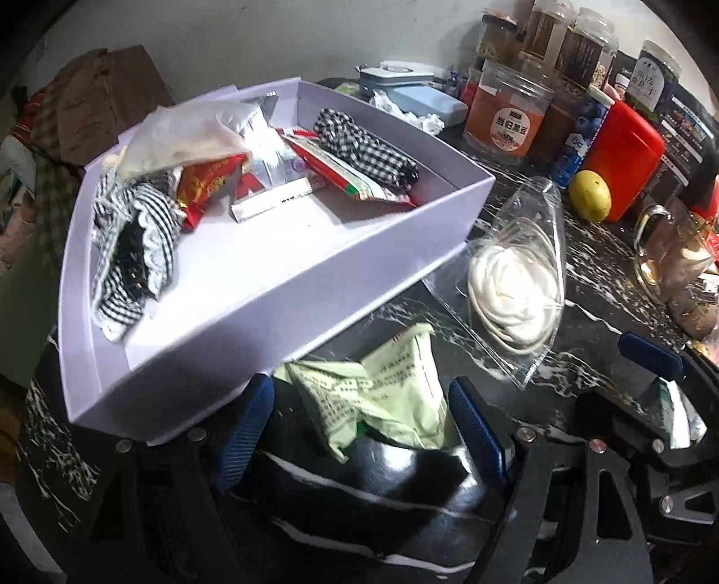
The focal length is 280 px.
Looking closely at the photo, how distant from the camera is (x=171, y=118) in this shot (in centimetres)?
9.9

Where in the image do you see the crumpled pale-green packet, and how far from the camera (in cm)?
(382, 395), 10.2 cm

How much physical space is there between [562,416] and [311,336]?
0.149 m

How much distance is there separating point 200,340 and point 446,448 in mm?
98

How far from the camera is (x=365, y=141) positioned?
0.165 m

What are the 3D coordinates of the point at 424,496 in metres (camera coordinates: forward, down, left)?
(0.098, 0.086, -0.029)

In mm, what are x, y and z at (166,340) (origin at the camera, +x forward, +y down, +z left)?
(121, 20, 102)

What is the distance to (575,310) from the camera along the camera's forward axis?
0.518 feet

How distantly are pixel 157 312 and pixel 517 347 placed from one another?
20.3 cm

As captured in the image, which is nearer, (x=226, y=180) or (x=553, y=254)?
(x=553, y=254)

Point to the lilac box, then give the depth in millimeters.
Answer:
[279, 288], 81 millimeters

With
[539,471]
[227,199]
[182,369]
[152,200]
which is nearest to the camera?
[539,471]

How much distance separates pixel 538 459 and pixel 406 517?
0.069 meters

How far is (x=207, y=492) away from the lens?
0.152 feet

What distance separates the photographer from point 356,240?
0.296ft

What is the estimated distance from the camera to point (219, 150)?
12.4 cm

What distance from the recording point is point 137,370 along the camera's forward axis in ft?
0.198

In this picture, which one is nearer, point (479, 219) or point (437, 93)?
point (479, 219)

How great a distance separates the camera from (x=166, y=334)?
0.122 m
